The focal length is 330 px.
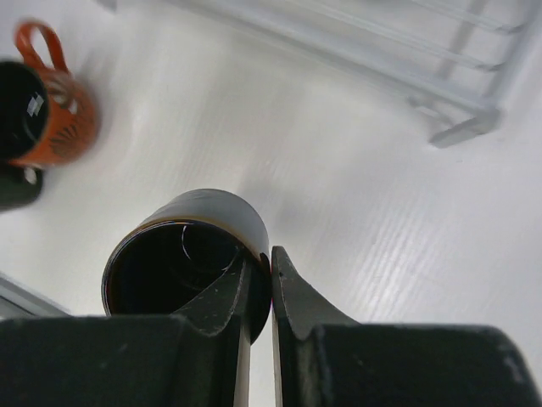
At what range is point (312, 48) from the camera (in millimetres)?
262

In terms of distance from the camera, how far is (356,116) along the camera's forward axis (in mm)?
260

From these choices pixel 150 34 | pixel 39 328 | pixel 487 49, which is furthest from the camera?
pixel 150 34

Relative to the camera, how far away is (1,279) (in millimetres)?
320

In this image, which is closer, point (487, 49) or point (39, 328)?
point (39, 328)

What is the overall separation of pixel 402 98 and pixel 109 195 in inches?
10.22

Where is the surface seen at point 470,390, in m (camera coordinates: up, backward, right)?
(-0.018, -0.031, 0.019)

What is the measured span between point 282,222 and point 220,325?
0.21 metres

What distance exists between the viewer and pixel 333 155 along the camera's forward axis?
0.868ft

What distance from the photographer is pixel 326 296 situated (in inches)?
10.73

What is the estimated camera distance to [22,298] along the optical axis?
31.8 cm

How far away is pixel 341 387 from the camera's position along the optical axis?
1.20 inches

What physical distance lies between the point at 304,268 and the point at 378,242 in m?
0.06

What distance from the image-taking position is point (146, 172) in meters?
0.29

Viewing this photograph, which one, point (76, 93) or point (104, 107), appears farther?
point (104, 107)

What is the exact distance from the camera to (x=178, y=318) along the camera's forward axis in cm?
3.4

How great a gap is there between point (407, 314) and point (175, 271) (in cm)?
19.0

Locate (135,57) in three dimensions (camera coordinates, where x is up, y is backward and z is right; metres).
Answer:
(0.126, -0.285, -0.117)

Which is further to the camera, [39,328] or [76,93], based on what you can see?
[76,93]

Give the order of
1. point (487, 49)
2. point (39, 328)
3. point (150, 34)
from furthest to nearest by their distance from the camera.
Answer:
point (150, 34), point (487, 49), point (39, 328)

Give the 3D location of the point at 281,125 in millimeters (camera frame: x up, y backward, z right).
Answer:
(63, -269, 8)

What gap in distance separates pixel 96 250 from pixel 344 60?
270mm

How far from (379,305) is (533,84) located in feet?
0.66
